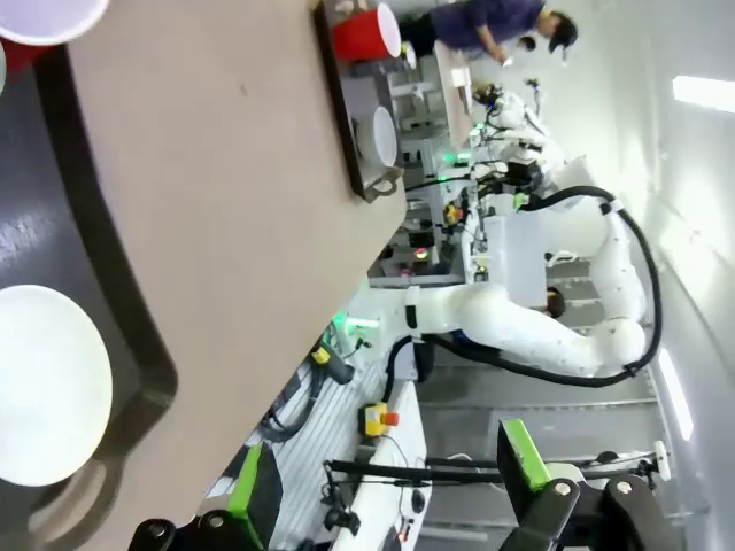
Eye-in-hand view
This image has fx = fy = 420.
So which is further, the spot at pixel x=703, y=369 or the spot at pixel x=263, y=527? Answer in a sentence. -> Between the spot at pixel x=703, y=369 and the spot at pixel x=263, y=527, the object deeper in the scene is the spot at pixel x=703, y=369.
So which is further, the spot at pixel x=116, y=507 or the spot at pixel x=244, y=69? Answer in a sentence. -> Between the spot at pixel x=116, y=507 and the spot at pixel x=244, y=69, the object deeper in the scene is the spot at pixel x=244, y=69.
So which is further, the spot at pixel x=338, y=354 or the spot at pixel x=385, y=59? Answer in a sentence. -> Between the spot at pixel x=338, y=354 and the spot at pixel x=385, y=59, the object deeper in the scene is the spot at pixel x=338, y=354.
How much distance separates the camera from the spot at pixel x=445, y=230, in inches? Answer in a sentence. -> The spot at pixel x=445, y=230 is at a depth of 143.3 inches.
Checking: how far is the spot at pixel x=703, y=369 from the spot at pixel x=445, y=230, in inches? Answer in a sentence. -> The spot at pixel x=703, y=369 and the spot at pixel x=445, y=230 are 119.5 inches apart.
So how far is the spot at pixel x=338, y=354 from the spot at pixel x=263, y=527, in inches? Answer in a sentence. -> The 3D distance between the spot at pixel x=338, y=354 and the spot at pixel x=263, y=527 comes to 37.0 inches.
